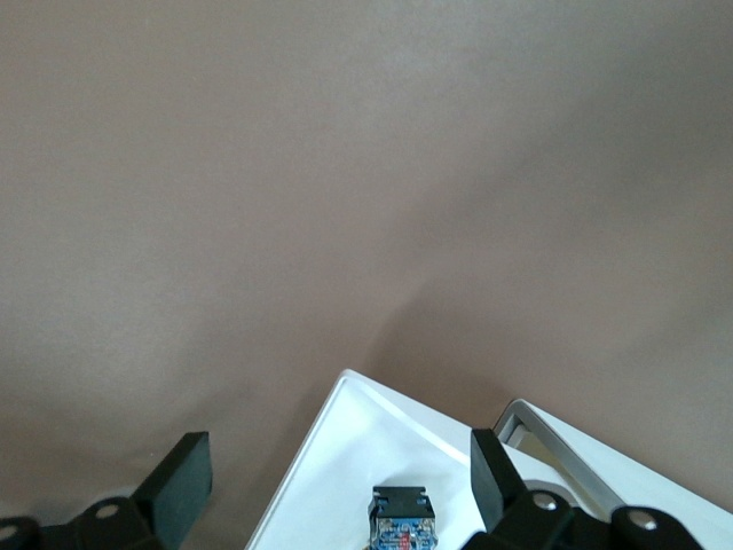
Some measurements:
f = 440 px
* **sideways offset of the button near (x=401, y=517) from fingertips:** right 2.9 centimetres
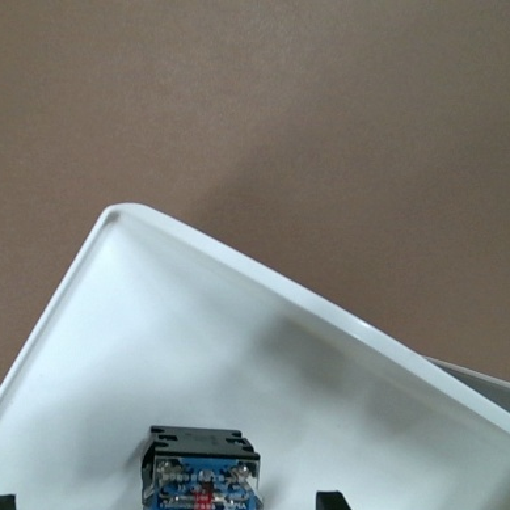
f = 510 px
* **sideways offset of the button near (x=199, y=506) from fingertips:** right 1.1 centimetres
